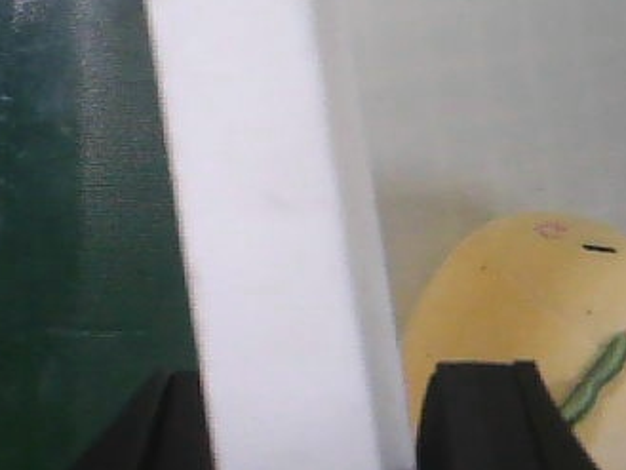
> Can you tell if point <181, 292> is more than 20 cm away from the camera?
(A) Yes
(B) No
(A) Yes
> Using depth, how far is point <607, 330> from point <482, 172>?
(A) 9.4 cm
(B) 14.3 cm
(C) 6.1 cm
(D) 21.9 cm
(A) 9.4 cm
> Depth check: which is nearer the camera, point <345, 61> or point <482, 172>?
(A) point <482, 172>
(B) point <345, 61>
(B) point <345, 61>
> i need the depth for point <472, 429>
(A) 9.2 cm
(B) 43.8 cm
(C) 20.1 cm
(A) 9.2 cm
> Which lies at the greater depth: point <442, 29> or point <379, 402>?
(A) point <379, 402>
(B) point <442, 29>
(B) point <442, 29>
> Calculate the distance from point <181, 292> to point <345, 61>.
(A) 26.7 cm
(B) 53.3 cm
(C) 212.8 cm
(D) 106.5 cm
(A) 26.7 cm
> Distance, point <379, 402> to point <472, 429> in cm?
1.7 cm.
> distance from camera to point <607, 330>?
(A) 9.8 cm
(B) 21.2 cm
(B) 21.2 cm
